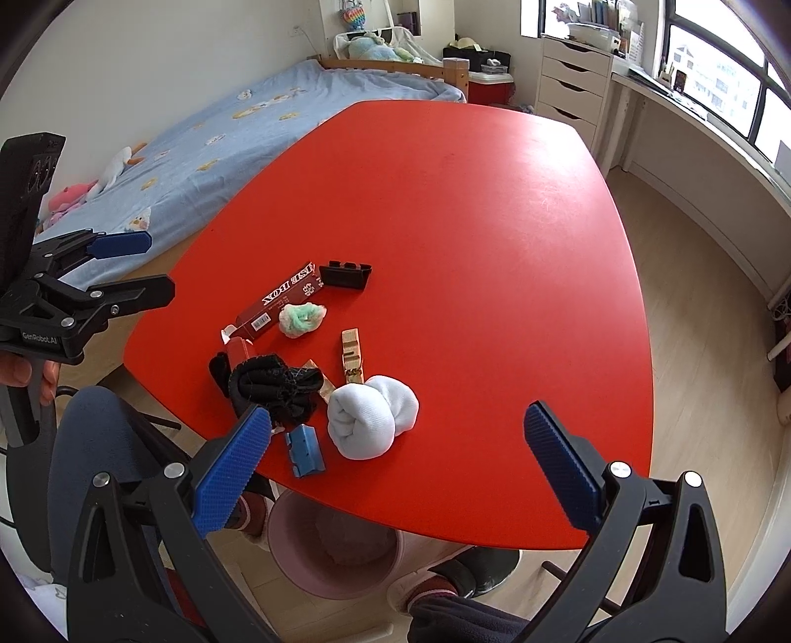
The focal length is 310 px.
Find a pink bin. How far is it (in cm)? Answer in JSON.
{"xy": [337, 544], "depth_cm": 48.4}
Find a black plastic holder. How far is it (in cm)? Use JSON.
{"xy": [344, 273], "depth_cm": 25.3}
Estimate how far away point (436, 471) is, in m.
0.173
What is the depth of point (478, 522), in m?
0.151
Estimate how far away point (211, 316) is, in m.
0.257
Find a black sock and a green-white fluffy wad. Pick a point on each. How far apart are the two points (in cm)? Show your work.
Black sock: pixel (277, 385), depth ≈ 16.6 cm
Green-white fluffy wad: pixel (301, 319), depth ≈ 22.6 cm
Offset across the image ≈ 3.8 cm
Depth offset = 22.6 - 16.6 = 6.0 cm
Total distance = sqrt(offset across the image^2 + depth offset^2) = sqrt(3.8^2 + 6.0^2) = 7.1 cm
